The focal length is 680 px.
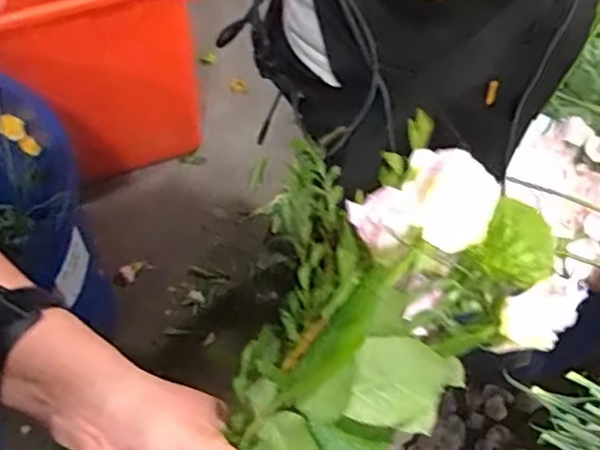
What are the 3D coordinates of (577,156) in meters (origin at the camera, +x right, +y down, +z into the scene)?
(0.415, -0.103, 1.009)

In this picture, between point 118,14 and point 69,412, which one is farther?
point 118,14

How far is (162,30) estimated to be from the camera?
1.34 metres

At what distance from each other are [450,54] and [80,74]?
952 mm

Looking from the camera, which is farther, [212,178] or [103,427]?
[212,178]

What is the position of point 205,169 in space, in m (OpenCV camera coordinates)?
(-0.234, -0.136, 1.727)

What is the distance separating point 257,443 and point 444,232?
0.16 m

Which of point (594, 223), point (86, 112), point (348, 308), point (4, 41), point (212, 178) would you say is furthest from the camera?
point (212, 178)

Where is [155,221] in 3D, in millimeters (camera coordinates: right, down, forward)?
(-341, -6, 1640)

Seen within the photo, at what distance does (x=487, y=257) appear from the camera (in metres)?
0.40

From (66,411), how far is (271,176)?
4.307 feet

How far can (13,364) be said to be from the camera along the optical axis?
389 mm

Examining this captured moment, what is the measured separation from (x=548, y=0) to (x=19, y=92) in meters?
0.85

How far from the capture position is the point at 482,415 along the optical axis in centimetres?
137.7

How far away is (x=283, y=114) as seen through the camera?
172.1cm

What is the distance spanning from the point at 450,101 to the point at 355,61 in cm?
9.5

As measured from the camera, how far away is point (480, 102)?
63.9 centimetres

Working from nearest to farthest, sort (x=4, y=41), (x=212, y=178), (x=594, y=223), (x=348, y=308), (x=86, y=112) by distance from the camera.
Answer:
(x=348, y=308)
(x=594, y=223)
(x=4, y=41)
(x=86, y=112)
(x=212, y=178)

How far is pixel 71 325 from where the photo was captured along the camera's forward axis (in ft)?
1.33

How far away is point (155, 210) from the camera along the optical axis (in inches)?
65.41

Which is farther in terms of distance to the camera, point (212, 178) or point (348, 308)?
point (212, 178)

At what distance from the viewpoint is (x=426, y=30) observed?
0.60 meters

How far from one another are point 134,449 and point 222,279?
3.864 ft
